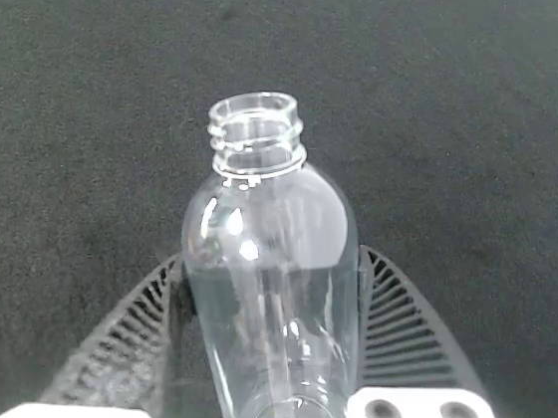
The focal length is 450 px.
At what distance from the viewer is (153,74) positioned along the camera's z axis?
317 mm

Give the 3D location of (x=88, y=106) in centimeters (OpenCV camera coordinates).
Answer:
(-13.0, -7.0, 30.7)

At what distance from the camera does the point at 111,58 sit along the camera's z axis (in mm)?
326

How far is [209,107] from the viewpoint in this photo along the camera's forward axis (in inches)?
11.82

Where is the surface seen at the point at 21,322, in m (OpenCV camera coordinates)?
(-0.140, 0.062, 0.244)

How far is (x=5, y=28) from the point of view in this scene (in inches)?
13.69

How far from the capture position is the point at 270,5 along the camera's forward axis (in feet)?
1.114

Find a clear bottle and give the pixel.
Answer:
(268, 263)

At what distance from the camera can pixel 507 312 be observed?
0.232m

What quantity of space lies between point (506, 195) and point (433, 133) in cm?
5.5

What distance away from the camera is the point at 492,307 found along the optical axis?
234mm

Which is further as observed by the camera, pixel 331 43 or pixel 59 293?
pixel 331 43

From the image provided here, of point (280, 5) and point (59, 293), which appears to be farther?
point (280, 5)

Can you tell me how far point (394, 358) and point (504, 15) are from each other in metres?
0.311

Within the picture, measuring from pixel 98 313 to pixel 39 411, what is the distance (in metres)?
0.177

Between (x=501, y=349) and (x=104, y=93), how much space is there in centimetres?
28.8

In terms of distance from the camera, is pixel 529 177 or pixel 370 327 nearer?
pixel 370 327

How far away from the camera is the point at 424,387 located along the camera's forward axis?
86 millimetres
